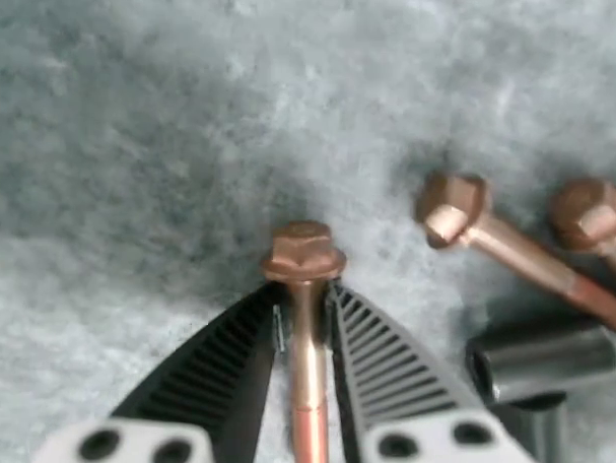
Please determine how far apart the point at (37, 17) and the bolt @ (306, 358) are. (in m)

0.096

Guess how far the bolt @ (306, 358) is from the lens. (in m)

0.113

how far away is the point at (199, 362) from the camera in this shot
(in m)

0.097

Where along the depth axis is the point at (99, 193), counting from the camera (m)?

0.106

